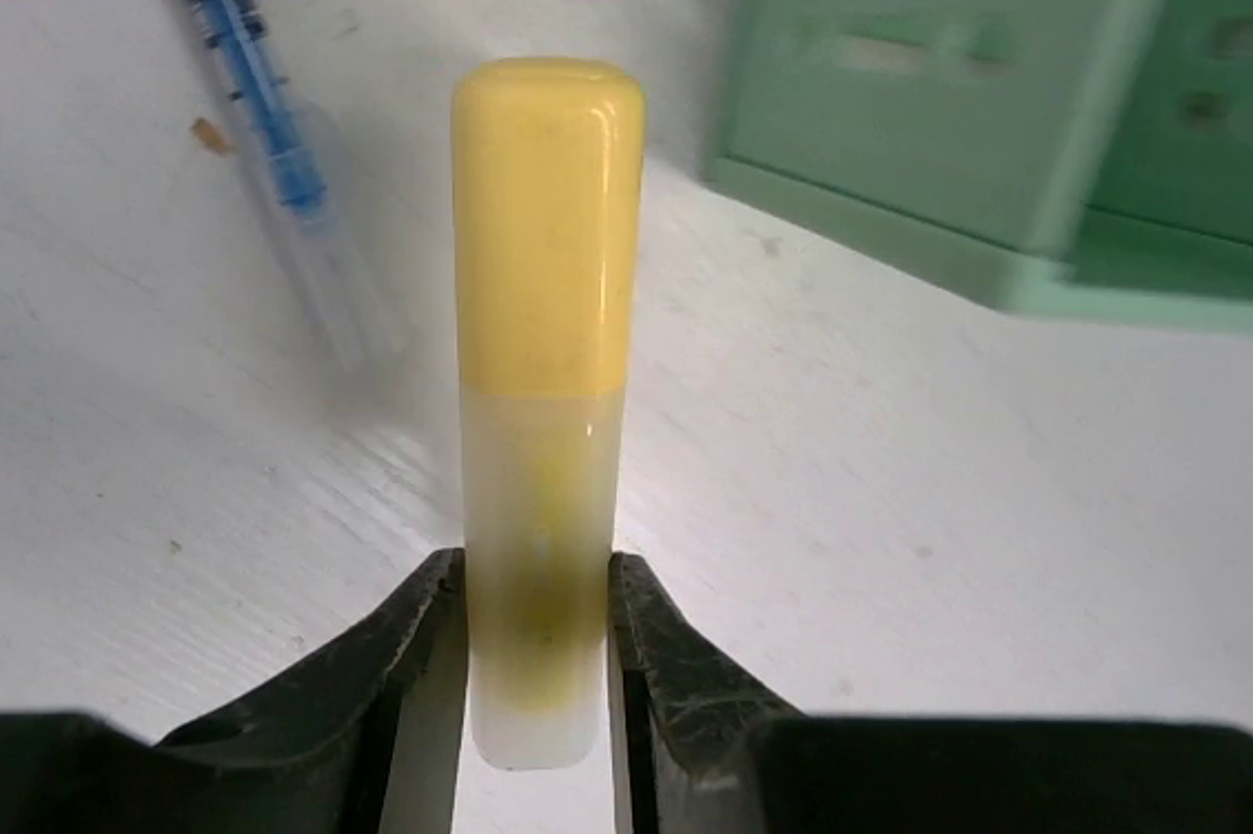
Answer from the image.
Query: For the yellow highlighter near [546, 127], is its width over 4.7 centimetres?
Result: No.
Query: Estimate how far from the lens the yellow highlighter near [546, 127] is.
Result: 101 millimetres.
